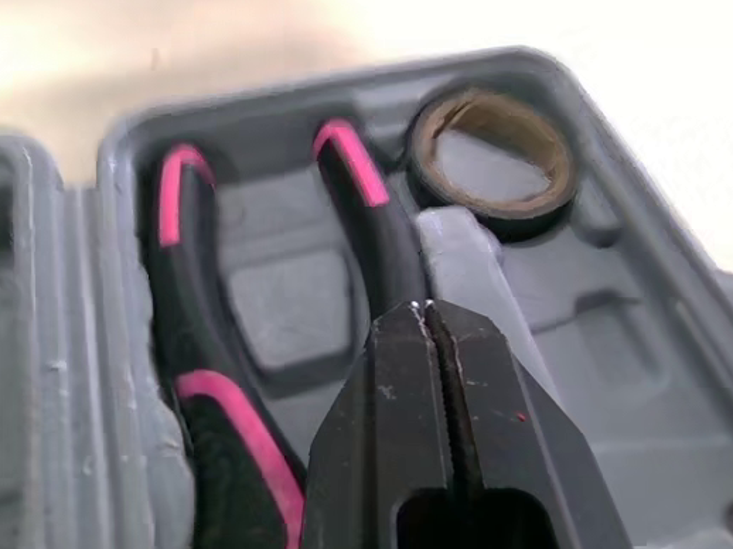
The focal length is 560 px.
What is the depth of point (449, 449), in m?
0.059
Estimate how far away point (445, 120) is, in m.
0.144
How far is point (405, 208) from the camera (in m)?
0.136
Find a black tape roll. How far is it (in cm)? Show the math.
Pixel: (493, 118)
Edges: (412, 125), (572, 196)
Span in the image = √((572 − 412)² + (196 − 125)²) = 175 px
True span ≈ 4.3 cm
Depth = focal length × true span ÷ span in the image = 560 × 4.3 ÷ 175 = 13.8 cm
